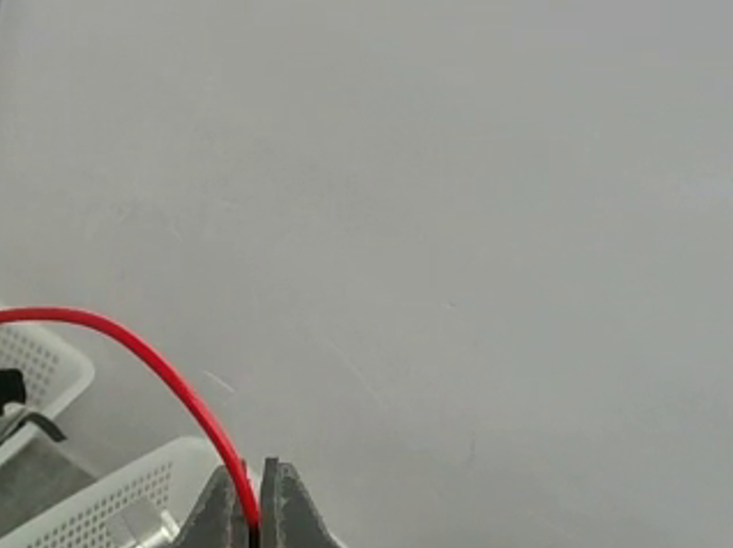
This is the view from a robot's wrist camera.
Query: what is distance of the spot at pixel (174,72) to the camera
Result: 82.1 cm
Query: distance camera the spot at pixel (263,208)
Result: 83.5 cm
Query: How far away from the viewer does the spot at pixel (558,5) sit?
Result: 70.3 cm
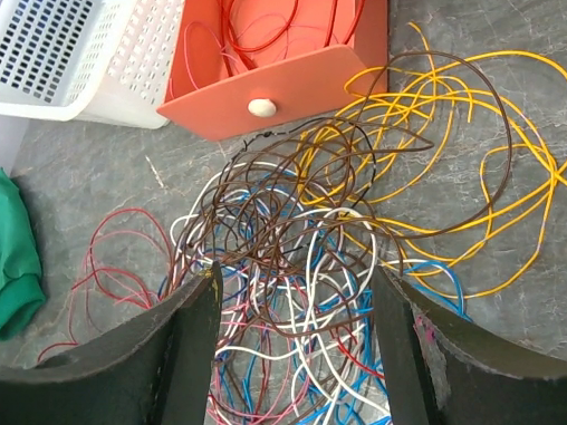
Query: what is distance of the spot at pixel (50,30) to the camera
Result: 62.8 cm
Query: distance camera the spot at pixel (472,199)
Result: 25.9 cm
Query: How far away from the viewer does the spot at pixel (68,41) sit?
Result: 64.2 cm
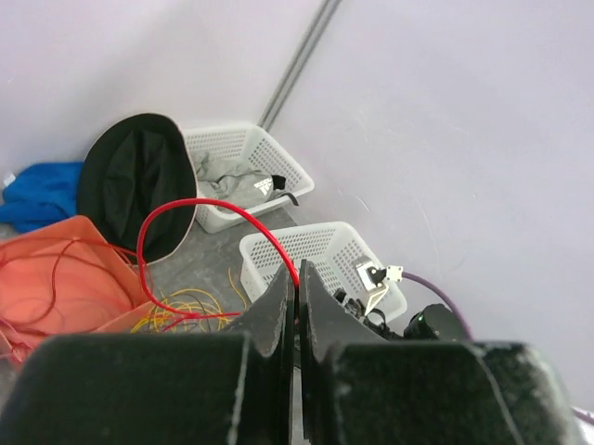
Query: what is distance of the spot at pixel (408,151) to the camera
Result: 80.2 cm
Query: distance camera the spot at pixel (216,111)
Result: 88.3 cm
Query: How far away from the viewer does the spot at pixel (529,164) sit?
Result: 66.5 cm
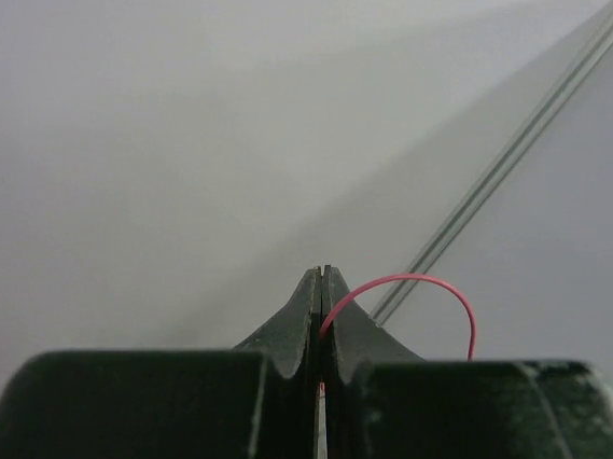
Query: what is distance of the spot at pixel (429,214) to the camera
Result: 72.4 cm
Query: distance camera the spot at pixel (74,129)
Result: 31.1 cm
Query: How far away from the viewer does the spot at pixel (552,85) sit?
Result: 67.3 cm
